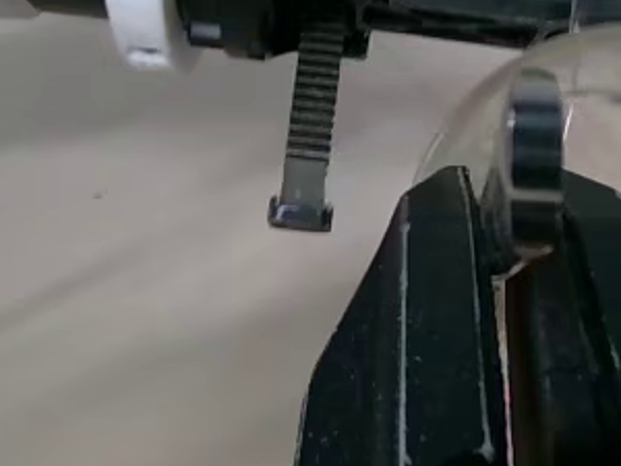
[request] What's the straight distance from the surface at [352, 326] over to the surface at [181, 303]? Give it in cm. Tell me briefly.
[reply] About 19.4cm.
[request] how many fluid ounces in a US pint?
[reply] 16 US fluid ounces
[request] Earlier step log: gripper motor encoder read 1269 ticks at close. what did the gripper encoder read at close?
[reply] 1269 ticks
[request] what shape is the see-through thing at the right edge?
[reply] It has a rounded, curved outline, like part of a dome or bowl.
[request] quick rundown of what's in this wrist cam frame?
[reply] Black gripper jaws fill the lower right, with a blurry shiny grey piece near their tips and a clear rounded object behind. A dark ridged strap hangs from black hardware along the top, next to a white part. The background is a plain pale surface.
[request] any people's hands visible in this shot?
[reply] No, none visible.
